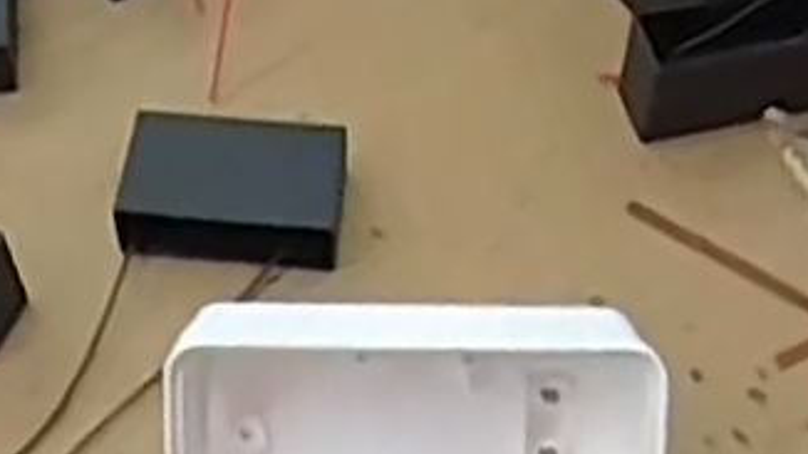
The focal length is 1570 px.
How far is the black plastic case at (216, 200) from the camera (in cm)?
35.4
